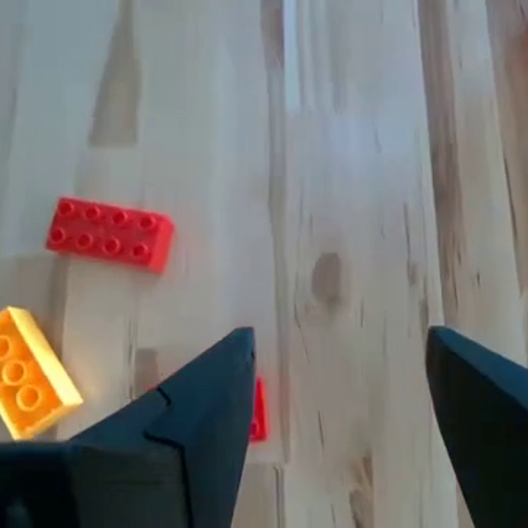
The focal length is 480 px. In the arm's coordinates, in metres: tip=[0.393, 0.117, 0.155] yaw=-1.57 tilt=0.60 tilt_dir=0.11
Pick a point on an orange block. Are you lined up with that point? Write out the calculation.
Orange block: at (9, 352)
Where the gripper would land, going straight down: (340, 365)
Gap right in the picture: about -0.177 m
Gap up in the picture: about 0.006 m
Picture right, in the arm's axes = (cos(yaw), sin(yaw)) = (cos(-1.57), sin(-1.57)) = (0.001, -1.000)
Picture up, in the arm's axes = (-sin(yaw), cos(yaw)) = (1.000, 0.001)
Move = gap right * picture right + gap up * picture up = -0.177 * (0.001, -1.000) + 0.006 * (1.000, 0.001) = (0.006, 0.177) m
Target = tip + move = (0.393, 0.117) + (0.006, 0.177) = (0.399, 0.294) m
Distance to move = sqrt(0.006^2 + 0.177^2) = 0.177 m
Lined up (within 0.02 m)? 0.177 >= 0.02, so no
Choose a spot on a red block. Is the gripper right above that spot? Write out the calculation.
Red block: at (97, 229)
Where the gripper would land, going straight down: (340, 365)
Gap right in the picture: about -0.135 m
Gap up in the picture: about 0.074 m
Picture right, in the arm's axes = (cos(yaw), sin(yaw)) = (cos(-1.57), sin(-1.57)) = (0.001, -1.000)
Picture up, in the arm's axes = (-sin(yaw), cos(yaw)) = (1.000, 0.001)
Move = gap right * picture right + gap up * picture up = -0.135 * (0.001, -1.000) + 0.074 * (1.000, 0.001) = (0.074, 0.135) m
Target = tip + move = (0.393, 0.117) + (0.074, 0.135) = (0.467, 0.252) m
Distance to move = sqrt(0.074^2 + 0.135^2) = 0.154 m
Lined up (within 0.02 m)? 0.154 >= 0.02, so no
